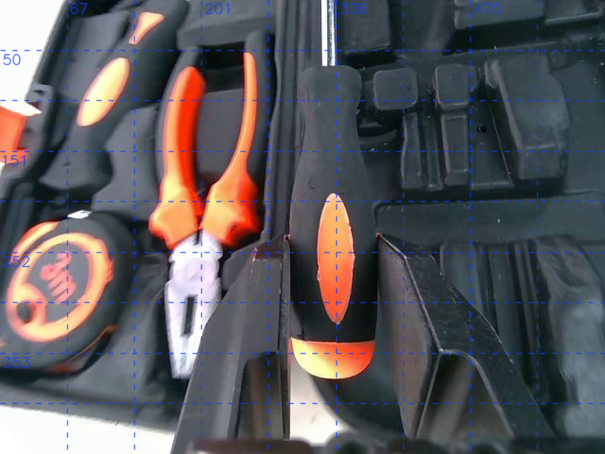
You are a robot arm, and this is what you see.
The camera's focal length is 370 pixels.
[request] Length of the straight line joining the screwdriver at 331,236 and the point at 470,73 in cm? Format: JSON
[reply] {"value_cm": 9.7}
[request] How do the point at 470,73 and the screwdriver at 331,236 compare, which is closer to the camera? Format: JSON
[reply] {"value": "screwdriver at 331,236"}
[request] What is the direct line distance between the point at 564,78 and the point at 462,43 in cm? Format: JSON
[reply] {"value_cm": 4.2}
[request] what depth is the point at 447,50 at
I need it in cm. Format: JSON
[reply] {"value_cm": 15.9}
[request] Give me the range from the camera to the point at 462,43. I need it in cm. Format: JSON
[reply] {"value_cm": 15.7}
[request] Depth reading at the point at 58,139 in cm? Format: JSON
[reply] {"value_cm": 17.6}
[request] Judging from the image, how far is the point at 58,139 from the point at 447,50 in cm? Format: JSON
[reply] {"value_cm": 18.3}
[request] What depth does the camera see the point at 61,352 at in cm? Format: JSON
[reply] {"value_cm": 13.1}
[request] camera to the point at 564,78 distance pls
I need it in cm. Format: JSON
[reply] {"value_cm": 14.6}
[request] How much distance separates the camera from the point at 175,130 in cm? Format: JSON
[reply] {"value_cm": 15.4}
